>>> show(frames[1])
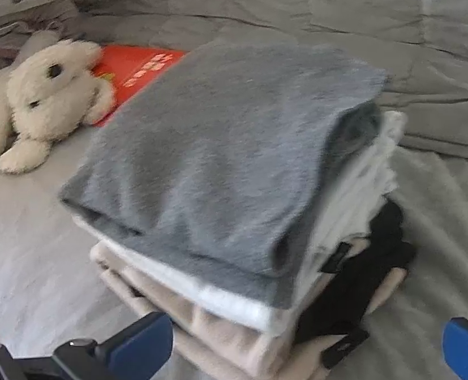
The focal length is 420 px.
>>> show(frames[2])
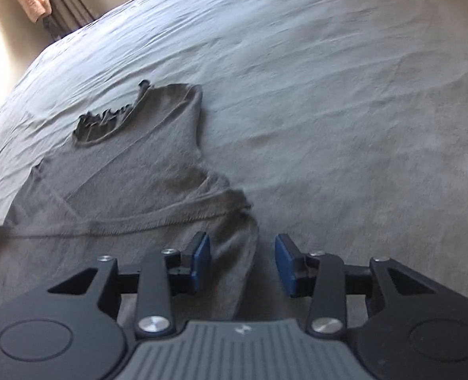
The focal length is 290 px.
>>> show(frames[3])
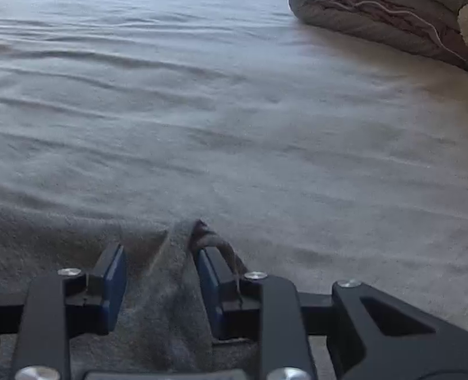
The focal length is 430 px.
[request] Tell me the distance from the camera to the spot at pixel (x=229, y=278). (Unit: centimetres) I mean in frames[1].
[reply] Estimated at 20.5 centimetres.
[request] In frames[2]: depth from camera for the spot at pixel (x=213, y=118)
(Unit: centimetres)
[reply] That's 28.0 centimetres.
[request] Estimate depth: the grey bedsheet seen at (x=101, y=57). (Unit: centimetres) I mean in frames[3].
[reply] Looks like 43.3 centimetres.
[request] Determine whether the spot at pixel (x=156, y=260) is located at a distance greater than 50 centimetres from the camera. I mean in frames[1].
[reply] no
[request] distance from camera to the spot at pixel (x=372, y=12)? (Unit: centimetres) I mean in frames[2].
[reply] Depth: 28.8 centimetres.
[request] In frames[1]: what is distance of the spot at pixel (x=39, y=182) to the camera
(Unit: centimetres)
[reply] The spot at pixel (x=39, y=182) sits about 45.4 centimetres away.
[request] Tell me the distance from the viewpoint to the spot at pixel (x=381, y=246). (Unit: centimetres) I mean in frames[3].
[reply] It's roughly 26.0 centimetres from the lens.
